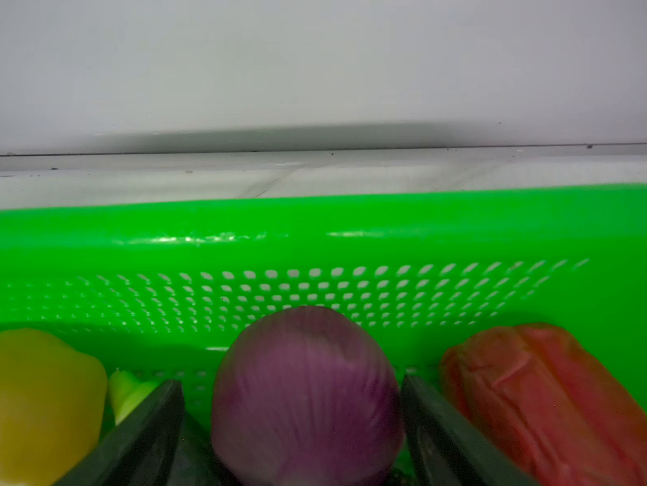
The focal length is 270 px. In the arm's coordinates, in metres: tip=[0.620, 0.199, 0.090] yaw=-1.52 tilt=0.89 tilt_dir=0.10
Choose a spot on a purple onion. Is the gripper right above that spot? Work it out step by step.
Purple onion: pixel (308, 399)
Spot straight below the gripper: (285, 391)
Error right in the image ≈ 0.008 m
Error up in the image ≈ -0.001 m
Image right, in the arm's axes = (cos(yaw), sin(yaw)) = (cos(-1.52), sin(-1.52)) = (0.051, -0.999)
Image up, in the arm's axes = (-sin(yaw), cos(yaw)) = (0.999, 0.051)
Move = error right × image right + error up × image up = 0.008 × (0.051, -0.999) + (-0.001) × (0.999, 0.051) = (-0.001, -0.008) m
Target = tip + move = (0.620, 0.199) + (-0.001, -0.008) = (0.619, 0.191) m
Distance to move = √((-0.001)² + (-0.008)²) = 0.008 m
Lined up (within 0.02 m)? 0.008 < 0.02, so yes
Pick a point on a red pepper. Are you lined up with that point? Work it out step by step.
Red pepper: pixel (535, 399)
Spot straight below the gripper: (285, 391)
Error right in the image ≈ 0.089 m
Error up in the image ≈ -0.004 m
Image right, in the arm's axes = (cos(yaw), sin(yaw)) = (cos(-1.52), sin(-1.52)) = (0.051, -0.999)
Image up, in the arm's axes = (-sin(yaw), cos(yaw)) = (0.999, 0.051)
Move = error right × image right + error up × image up = 0.089 × (0.051, -0.999) + (-0.004) × (0.999, 0.051) = (0.001, -0.089) m
Target = tip + move = (0.620, 0.199) + (0.001, -0.089) = (0.621, 0.110) m
Distance to move = √(0.001² + (-0.089)²) = 0.089 m
Lined up (within 0.02 m)? 0.089 ≥ 0.02, so no
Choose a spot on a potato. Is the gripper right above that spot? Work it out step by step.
Potato: pixel (1, 404)
Spot straight below the gripper: (285, 391)
Error right in the image ≈ -0.109 m
Error up in the image ≈ -0.004 m
Image right, in the arm's axes = (cos(yaw), sin(yaw)) = (cos(-1.52), sin(-1.52)) = (0.051, -0.999)
Image up, in the arm's axes = (-sin(yaw), cos(yaw)) = (0.999, 0.051)
Move = error right × image right + error up × image up = -0.109 × (0.051, -0.999) + (-0.004) × (0.999, 0.051) = (-0.010, 0.109) m
Target = tip + move = (0.620, 0.199) + (-0.010, 0.109) = (0.610, 0.308) m
Distance to move = √((-0.010)² + 0.109²) = 0.109 m
Lined up (within 0.02 m)? 0.109 ≥ 0.02, so no
